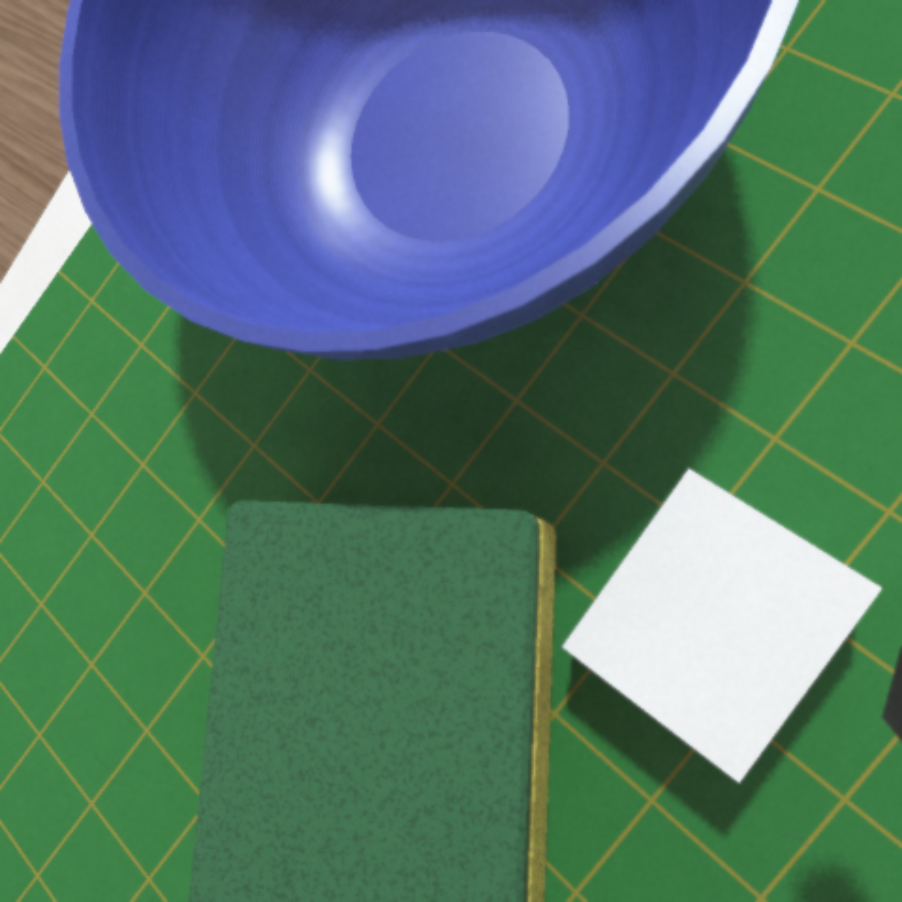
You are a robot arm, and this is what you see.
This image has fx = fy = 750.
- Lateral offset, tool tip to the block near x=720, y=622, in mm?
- Should be 48mm to the right.
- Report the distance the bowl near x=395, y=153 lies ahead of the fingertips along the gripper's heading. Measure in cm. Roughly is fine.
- Looks like 11cm.
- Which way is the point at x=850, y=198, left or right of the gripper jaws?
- Right, that's it.
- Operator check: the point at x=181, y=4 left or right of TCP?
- The point at x=181, y=4? left.
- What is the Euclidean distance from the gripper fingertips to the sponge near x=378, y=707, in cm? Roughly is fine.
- 5cm away.
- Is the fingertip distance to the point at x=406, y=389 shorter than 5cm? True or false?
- False.
